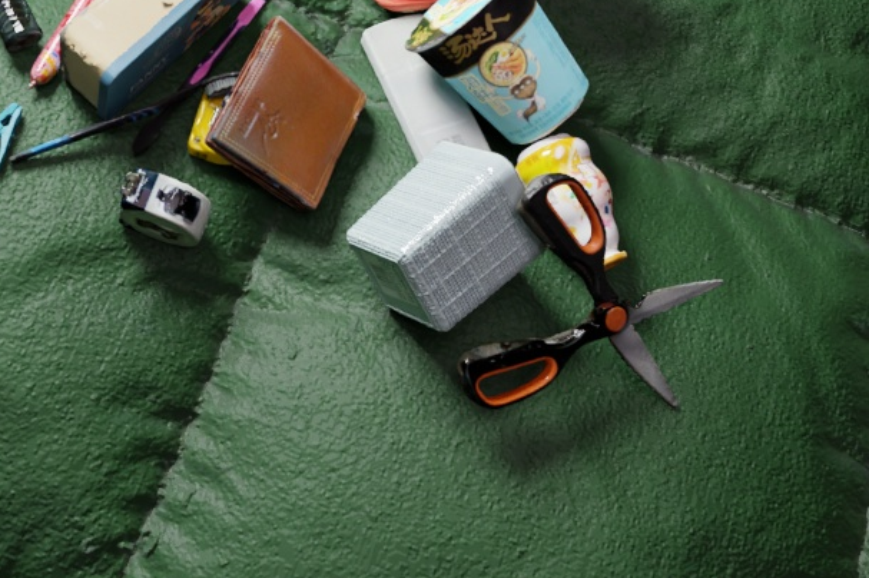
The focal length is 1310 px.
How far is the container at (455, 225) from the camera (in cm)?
97.0
